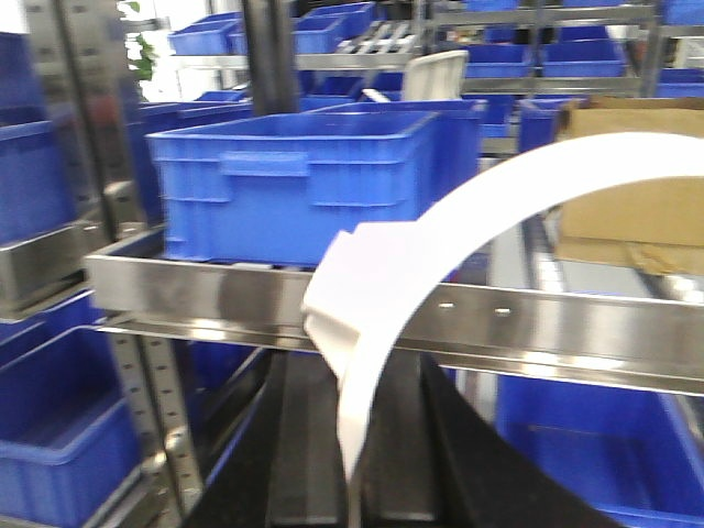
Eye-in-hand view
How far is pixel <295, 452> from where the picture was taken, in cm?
8 cm or so.
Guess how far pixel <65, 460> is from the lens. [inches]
39 in from the camera.
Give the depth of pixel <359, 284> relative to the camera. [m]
I'd estimate 0.11 m.
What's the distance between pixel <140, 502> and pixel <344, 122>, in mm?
Looks like 743 mm.
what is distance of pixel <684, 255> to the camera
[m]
I'd estimate 0.68 m.
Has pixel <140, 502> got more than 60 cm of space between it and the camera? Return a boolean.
True
